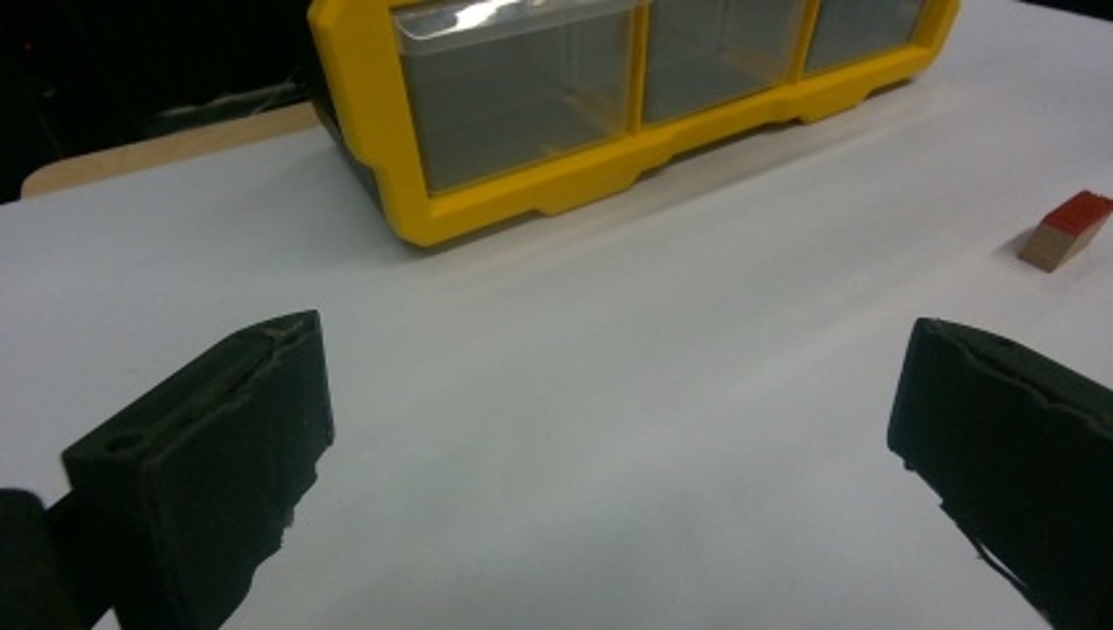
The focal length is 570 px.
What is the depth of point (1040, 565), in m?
0.065
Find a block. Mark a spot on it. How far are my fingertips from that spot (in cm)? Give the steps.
Where the fingertips would meet: pixel (605, 353), depth ≈ 11.4 cm
Block: pixel (1067, 229), depth ≈ 24.3 cm
Ahead = object depth - fingertip depth = 24.3 - 11.4 = 12.9 cm
Right of the fingertips ≈ 21.0 cm
Down from the fingertips ≈ -4.4 cm
Straight-line distance = √(ahead² + right² + down²) = √(12.9² + 21.0² + (-4.4)²) = 25.0 cm
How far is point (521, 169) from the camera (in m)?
0.281
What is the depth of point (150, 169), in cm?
34.4
